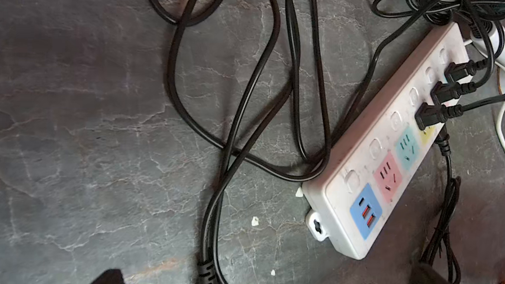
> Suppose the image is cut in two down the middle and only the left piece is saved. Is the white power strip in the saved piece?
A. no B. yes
A
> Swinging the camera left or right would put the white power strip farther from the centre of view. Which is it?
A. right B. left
B
